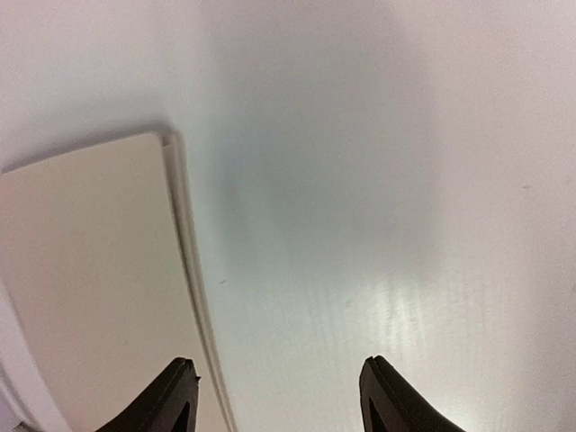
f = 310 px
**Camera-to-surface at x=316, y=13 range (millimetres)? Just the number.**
125

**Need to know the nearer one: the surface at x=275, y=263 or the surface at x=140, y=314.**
surface at x=275, y=263

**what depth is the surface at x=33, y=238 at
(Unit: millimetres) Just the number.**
222

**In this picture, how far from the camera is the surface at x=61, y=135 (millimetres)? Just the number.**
185

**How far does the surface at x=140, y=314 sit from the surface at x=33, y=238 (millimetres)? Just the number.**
137

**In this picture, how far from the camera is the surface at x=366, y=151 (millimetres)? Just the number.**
133

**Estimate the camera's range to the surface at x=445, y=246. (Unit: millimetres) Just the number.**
132

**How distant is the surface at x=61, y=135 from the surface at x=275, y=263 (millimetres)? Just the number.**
180

